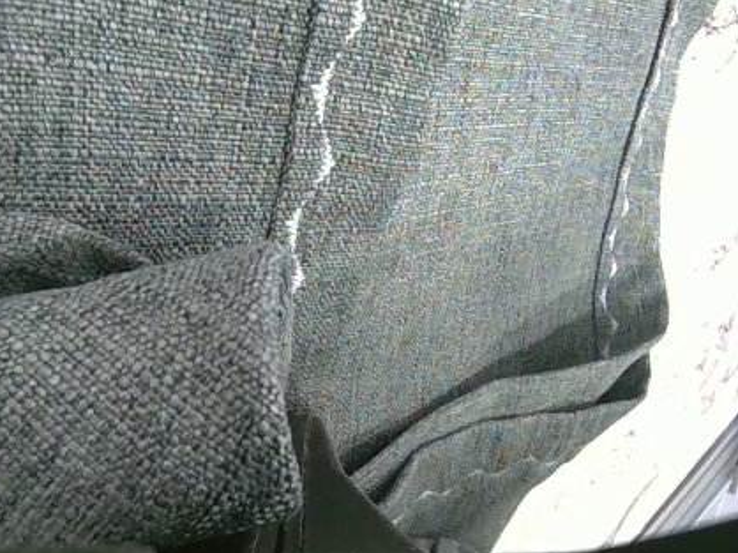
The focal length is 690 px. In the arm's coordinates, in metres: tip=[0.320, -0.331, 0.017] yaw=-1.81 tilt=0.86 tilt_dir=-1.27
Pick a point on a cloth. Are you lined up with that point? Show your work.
Cloth: at (422, 98)
Going straight down, the gripper lands at: (276, 420)
Offset right in the picture ≈ 0.044 m
Offset up in the picture ≈ 0.063 m
Picture right, in the arm's axes = (cos(yaw), sin(yaw)) = (cos(-1.81), sin(-1.81)) = (-0.237, -0.972)
Picture up, in the arm's axes = (-sin(yaw), cos(yaw)) = (0.972, -0.237)
Move = offset right × picture right + offset up × picture up = 0.044 × (-0.237, -0.972) + 0.063 × (0.972, -0.237) = (0.051, -0.058) m
Goal = tip + move = (0.320, -0.331) + (0.051, -0.058) = (0.371, -0.389) m
Length of the move = √(0.051² + (-0.058)²) = 0.077 m
Lined up (within 0.02 m)? 0.077 ≥ 0.02, so no
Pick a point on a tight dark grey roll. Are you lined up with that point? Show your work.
Tight dark grey roll: at (101, 410)
Going straight down, the gripper lands at: (276, 420)
Offset right in the picture ≈ -0.053 m
Offset up in the picture ≈ 0.041 m
Picture right, in the arm's axes = (cos(yaw), sin(yaw)) = (cos(-1.81), sin(-1.81)) = (-0.237, -0.972)
Picture up, in the arm's axes = (-sin(yaw), cos(yaw)) = (0.972, -0.237)
Move = offset right × picture right + offset up × picture up = -0.053 × (-0.237, -0.972) + 0.041 × (0.972, -0.237) = (0.052, 0.042) m
Goal = tip + move = (0.320, -0.331) + (0.052, 0.042) = (0.372, -0.289) m
Length of the move = √(0.052² + 0.042²) = 0.067 m
Lined up (within 0.02 m)? 0.067 ≥ 0.02, so no
